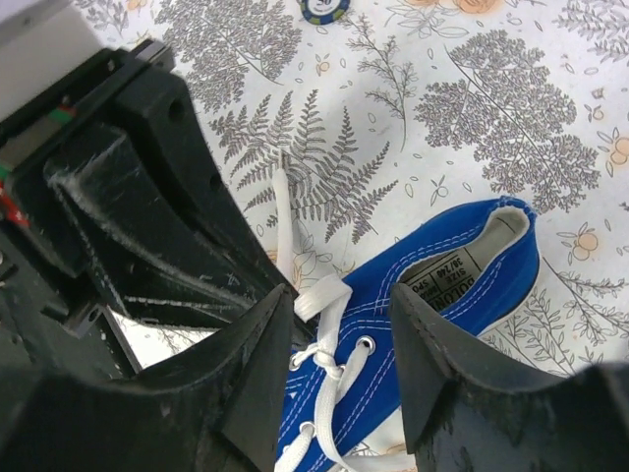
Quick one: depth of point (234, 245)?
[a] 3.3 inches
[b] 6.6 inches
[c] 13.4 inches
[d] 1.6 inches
b
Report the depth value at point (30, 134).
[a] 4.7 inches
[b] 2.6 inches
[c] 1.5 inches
a
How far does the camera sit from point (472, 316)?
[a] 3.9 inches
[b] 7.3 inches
b
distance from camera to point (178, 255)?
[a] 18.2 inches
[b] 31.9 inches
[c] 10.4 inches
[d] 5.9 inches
d
